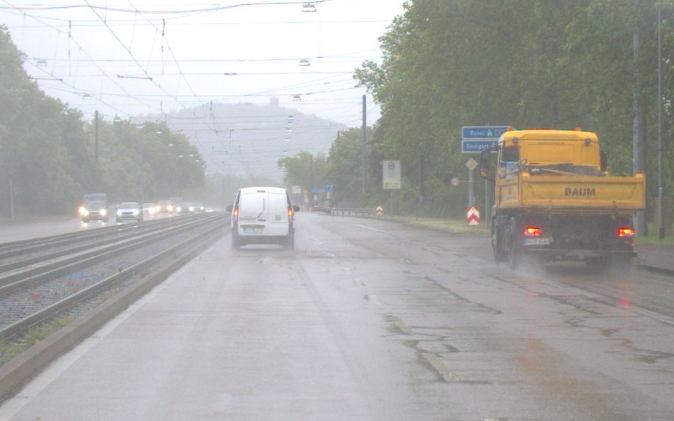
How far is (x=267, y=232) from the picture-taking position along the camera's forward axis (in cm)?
5602

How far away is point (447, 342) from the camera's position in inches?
826

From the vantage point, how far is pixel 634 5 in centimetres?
6835

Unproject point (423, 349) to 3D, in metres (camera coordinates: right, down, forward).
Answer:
(0.82, 1.32, 19.61)

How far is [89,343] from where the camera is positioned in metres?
19.9

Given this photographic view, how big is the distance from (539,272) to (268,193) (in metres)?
16.7

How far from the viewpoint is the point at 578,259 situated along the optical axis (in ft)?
134

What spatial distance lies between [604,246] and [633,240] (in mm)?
656

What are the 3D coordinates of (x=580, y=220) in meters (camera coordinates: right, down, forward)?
(4.86, 0.19, 41.20)

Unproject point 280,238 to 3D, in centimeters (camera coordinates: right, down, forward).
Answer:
(-152, 77, 5606)

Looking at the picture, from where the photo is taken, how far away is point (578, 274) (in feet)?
132

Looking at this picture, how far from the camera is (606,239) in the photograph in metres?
41.8

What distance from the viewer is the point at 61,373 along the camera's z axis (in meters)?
17.2

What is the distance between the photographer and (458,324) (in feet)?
77.8
